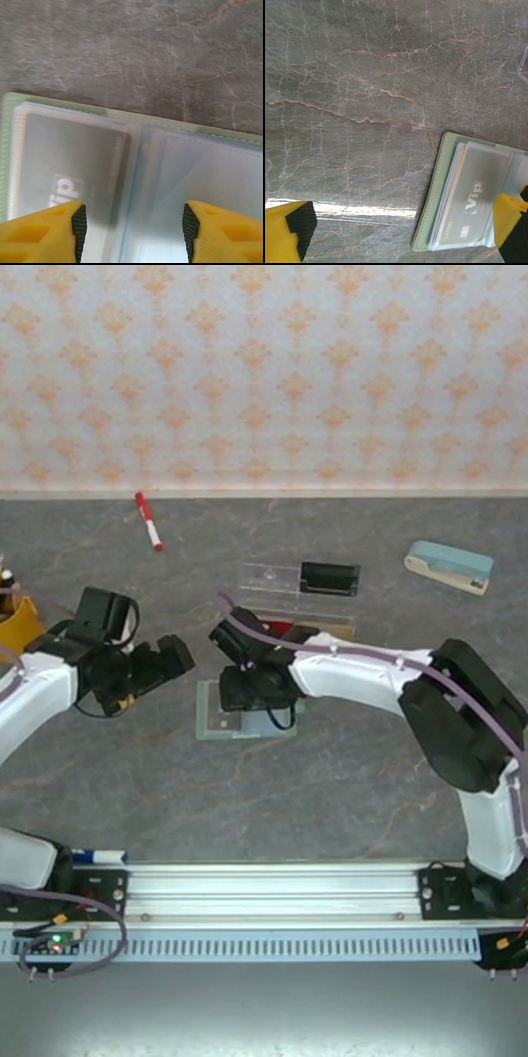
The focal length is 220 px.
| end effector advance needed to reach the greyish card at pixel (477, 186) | 8.1 centimeters. |
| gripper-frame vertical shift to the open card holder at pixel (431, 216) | Down by 6.9 centimeters. |
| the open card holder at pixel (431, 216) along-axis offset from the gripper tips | 6.1 centimeters. |
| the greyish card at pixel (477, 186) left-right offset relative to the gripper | Right by 5.1 centimeters. |
